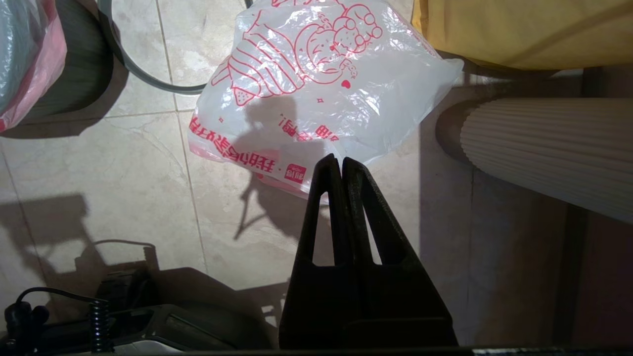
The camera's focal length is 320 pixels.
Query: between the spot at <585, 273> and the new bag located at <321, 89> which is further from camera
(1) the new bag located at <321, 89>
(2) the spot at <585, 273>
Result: (2)
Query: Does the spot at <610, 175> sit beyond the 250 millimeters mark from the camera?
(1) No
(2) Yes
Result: (2)
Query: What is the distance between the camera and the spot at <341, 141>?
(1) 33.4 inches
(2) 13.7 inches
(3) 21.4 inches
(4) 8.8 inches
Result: (3)
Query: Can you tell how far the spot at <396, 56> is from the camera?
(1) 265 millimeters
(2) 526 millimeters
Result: (2)
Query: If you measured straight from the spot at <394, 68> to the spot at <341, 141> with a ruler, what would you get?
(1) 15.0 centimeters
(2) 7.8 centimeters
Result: (1)
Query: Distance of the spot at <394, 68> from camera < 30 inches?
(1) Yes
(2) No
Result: (1)
